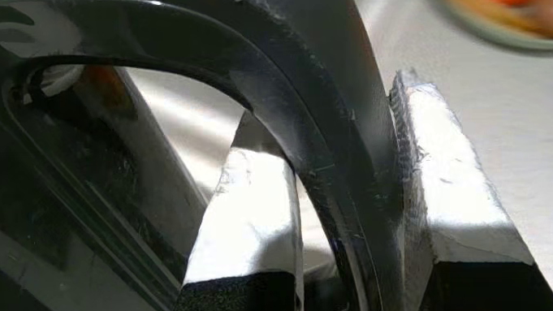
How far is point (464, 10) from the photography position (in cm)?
50.1

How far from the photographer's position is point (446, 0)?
0.518 meters

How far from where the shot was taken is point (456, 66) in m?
0.480

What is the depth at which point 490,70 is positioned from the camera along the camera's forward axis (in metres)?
0.479

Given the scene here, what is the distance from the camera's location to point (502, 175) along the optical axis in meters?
0.417

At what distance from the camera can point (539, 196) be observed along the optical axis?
40.8cm

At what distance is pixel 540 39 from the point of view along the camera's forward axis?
0.481 m

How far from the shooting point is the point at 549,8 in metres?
0.487

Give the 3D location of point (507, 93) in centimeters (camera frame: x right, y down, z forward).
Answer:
(20.7, -5.5, 46.3)

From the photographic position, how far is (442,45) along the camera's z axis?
49.6cm
